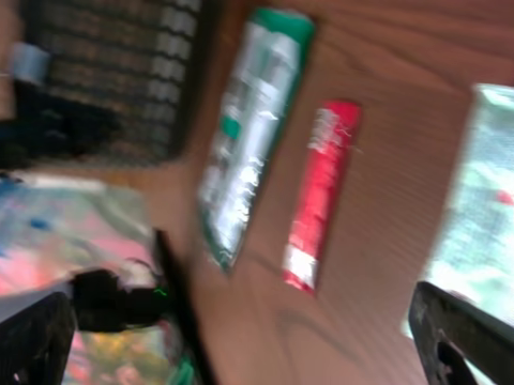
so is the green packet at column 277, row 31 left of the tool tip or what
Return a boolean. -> false
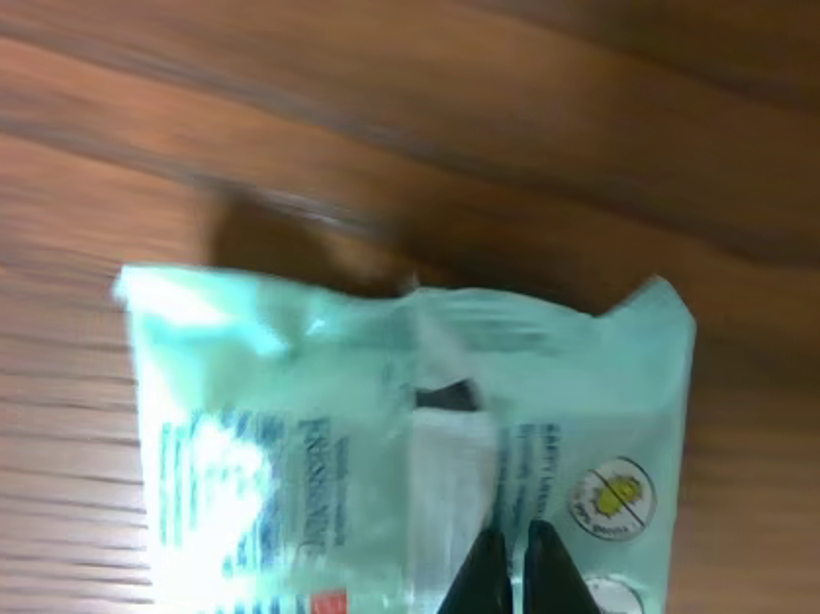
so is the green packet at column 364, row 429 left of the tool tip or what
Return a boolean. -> true
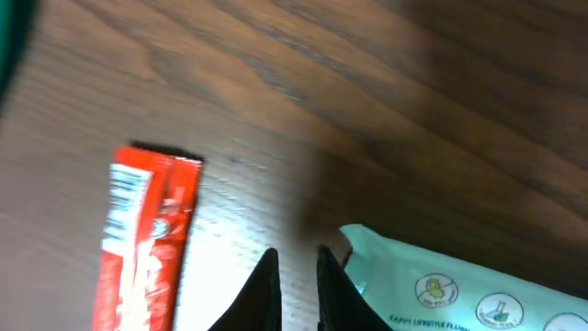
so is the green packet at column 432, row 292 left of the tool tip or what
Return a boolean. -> false
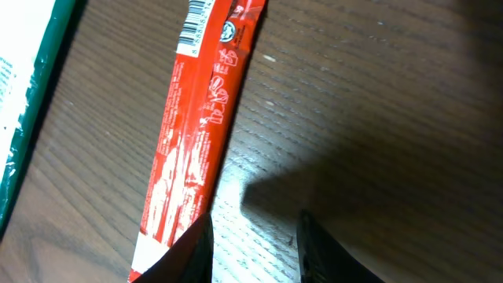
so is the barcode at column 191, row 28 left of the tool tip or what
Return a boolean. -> true
